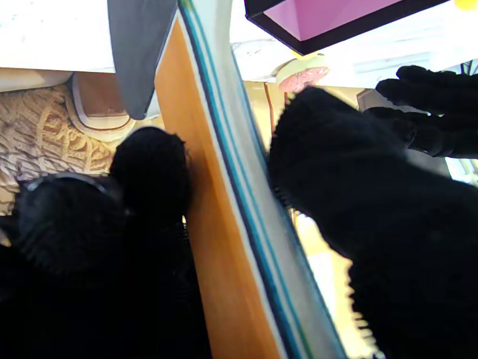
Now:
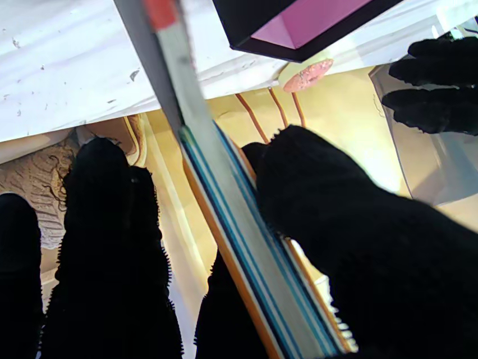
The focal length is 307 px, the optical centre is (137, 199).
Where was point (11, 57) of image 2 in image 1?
out of view
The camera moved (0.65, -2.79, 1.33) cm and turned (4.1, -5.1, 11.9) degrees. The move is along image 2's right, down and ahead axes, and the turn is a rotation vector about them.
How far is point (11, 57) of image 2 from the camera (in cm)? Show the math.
In image 1: out of view, so can't triangulate
Estimated depth ~ 25.2 cm
